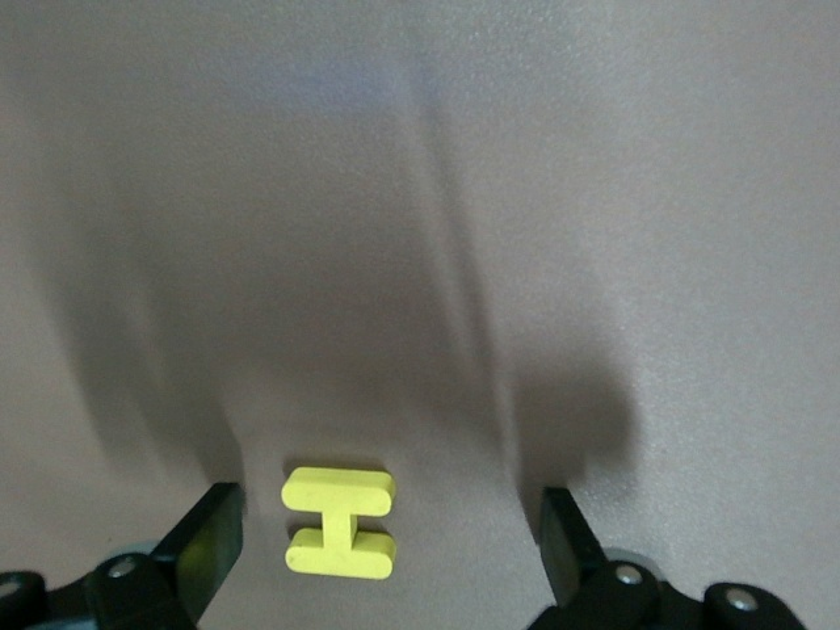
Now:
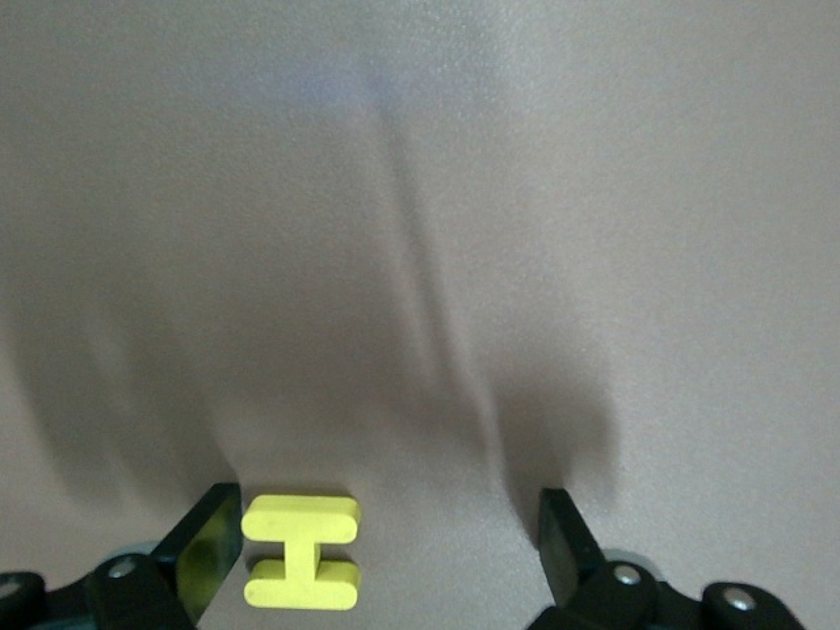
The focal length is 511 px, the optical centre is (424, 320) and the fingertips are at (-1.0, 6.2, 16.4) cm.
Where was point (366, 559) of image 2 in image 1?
[402, 532]
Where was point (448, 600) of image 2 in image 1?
[482, 574]
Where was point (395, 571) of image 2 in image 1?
[430, 543]
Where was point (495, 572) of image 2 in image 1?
[529, 550]
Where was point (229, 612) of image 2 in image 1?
[271, 575]
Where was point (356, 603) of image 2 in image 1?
[391, 573]
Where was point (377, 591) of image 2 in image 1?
[412, 562]
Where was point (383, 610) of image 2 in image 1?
[419, 581]
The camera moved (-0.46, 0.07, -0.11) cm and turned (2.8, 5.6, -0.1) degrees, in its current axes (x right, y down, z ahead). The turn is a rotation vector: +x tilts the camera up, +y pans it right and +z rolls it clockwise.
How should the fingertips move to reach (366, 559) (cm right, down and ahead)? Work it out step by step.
In image 1: (402, 532)
Lens distortion: small
Without the rotation = (402, 532) rotated by (-2.8, -5.6, 0.1) degrees = (350, 564)
Parallax in x = 350 − 366 = -16 px
Pixels from centre = 350 − 424 = -74 px
Depth = (focal length × move right − pixels from centre × move ahead) ÷ parallax = (511 × (-0.46) − (-74) × (-0.11)) ÷ (-16) = (-235.06 − 8.14) ÷ (-16) = -243.2 ÷ (-16) = 15.2 cm
Right of the camera = (x − centre x) × depth ÷ focal length = (366 − 424) × 15.2 ÷ 511 = -1.7 cm
Down from the camera = (y − centre y) × depth ÷ focal length = (559 − 320) × 15.2 ÷ 511 = 7.1 cm
From the fingertips = (right, down, depth) − fingertips = (-1.7, 7.1, 15.2) − (-1.0, 6.2, 16.4) = (-0.7, 0.9, -1.2) cm
Is that point where the fingertips would close? yes
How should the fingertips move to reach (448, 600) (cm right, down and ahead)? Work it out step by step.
In image 1: (482, 574)
Lens distortion: small
Without the rotation = (482, 574) rotated by (-2.8, -5.6, 0.1) degrees = (432, 604)
Parallax in x = 432 − 448 = -16 px
Pixels from centre = 432 − 424 = 8 px
Depth = (focal length × move right − pixels from centre × move ahead) ÷ parallax = (511 × (-0.46) − 8 × (-0.11)) ÷ (-16) = (-235.06 − (-0.88)) ÷ (-16) = -234.18 ÷ (-16) = 14.6 cm
Right of the camera = (x − centre x) × depth ÷ focal length = (448 − 424) × 14.6 ÷ 511 = 0.7 cm
Down from the camera = (y − centre y) × depth ÷ focal length = (600 − 320) × 14.6 ÷ 511 = 8.0 cm
From the fingertips = (right, down, depth) − fingertips = (0.7, 8.0, 14.6) − (-1.0, 6.2, 16.4) = (1.7, 1.8, -1.8) cm
Is that point where the fingertips would close? maybe
